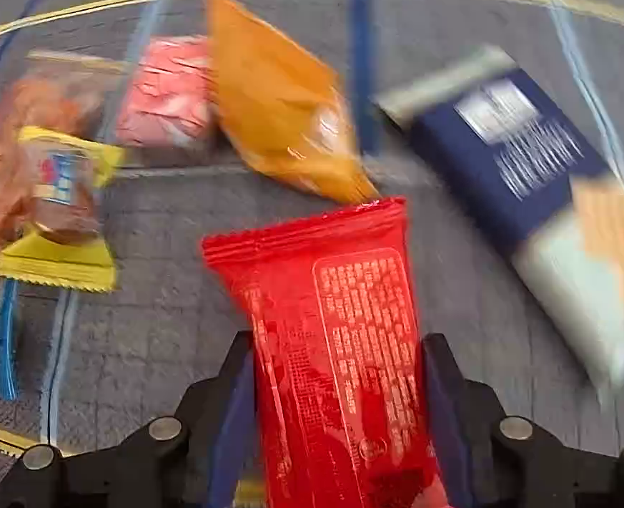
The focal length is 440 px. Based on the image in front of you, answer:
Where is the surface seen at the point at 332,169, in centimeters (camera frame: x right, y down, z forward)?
(0.6, -2.6, 13.7)

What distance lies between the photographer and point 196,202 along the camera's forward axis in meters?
0.149

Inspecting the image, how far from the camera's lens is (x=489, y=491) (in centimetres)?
6.5

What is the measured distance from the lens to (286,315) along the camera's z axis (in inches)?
4.60

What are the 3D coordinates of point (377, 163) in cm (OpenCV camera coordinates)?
(2.3, -3.1, 14.9)

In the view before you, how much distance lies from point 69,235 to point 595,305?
0.166 m

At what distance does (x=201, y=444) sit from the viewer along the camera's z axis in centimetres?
7.8

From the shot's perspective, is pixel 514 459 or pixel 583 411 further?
pixel 583 411

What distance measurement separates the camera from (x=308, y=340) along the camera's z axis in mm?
114

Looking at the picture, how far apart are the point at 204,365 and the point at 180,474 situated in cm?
5.8

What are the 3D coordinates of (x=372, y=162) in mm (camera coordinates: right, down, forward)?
(21, -32, 149)

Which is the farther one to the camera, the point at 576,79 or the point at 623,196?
the point at 576,79

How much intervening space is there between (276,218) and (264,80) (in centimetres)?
4.6

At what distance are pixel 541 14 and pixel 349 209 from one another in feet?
0.516

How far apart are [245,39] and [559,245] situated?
0.114m

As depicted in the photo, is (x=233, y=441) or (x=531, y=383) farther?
(x=531, y=383)

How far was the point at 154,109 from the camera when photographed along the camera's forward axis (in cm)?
13.5

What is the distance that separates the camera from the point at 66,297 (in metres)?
0.140

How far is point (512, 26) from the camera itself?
172 mm

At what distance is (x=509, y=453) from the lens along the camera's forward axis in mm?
70

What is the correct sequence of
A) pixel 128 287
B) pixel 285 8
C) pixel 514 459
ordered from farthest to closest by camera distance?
pixel 285 8, pixel 128 287, pixel 514 459

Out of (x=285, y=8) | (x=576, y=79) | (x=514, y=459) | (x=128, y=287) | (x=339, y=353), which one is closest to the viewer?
(x=514, y=459)

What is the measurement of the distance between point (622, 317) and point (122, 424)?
159mm
